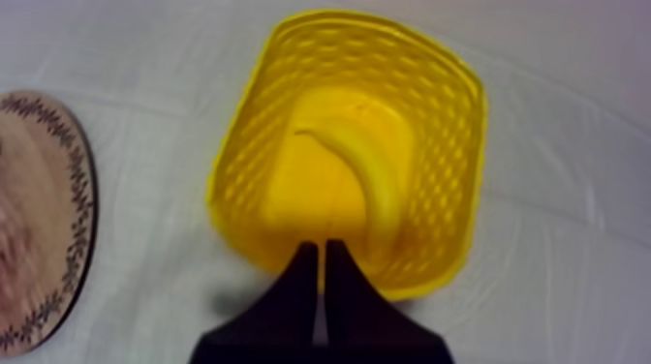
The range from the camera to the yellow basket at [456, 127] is thirty-one centimetres.
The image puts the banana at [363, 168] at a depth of thirty-five centimetres.
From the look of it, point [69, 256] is twenty-eight centimetres from the camera.
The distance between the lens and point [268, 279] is thirty-one centimetres.
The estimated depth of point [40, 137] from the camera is thirty-one centimetres.
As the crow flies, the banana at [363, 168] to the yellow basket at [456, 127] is ten centimetres.
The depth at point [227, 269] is thirty-one centimetres.
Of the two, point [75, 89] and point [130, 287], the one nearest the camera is point [130, 287].
